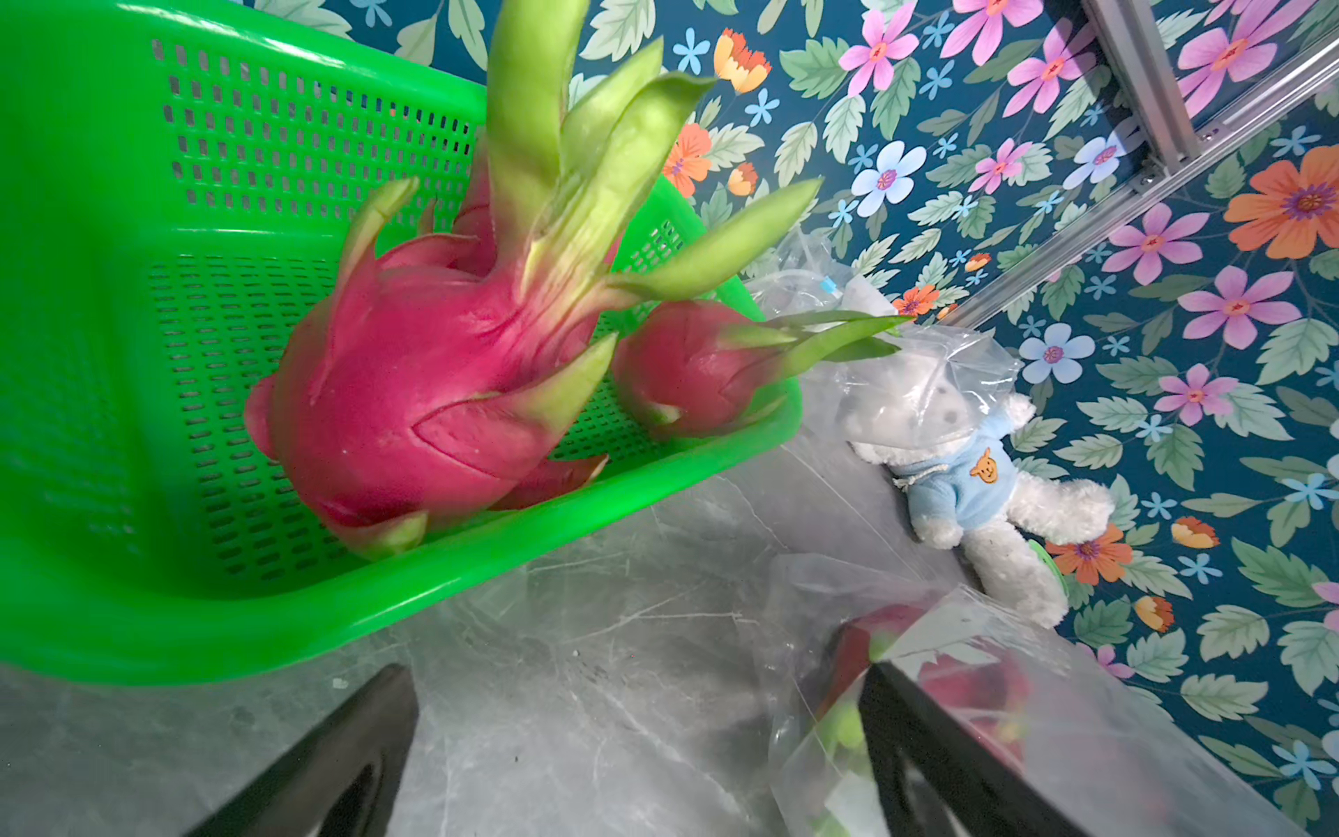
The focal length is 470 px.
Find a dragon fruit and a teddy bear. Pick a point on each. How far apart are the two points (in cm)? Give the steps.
Dragon fruit: pixel (415, 408), depth: about 14.8 cm
Teddy bear: pixel (973, 498), depth: about 52.3 cm
Gap across the image: about 44.8 cm
Depth gap = 52.3 - 14.8 = 37.5 cm
Straight-line distance = sqrt(gap across the image^2 + depth gap^2) = sqrt(44.8^2 + 37.5^2) = 58.4 cm
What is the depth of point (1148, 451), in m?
0.616
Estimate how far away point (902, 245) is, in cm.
66.4
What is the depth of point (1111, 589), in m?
0.628
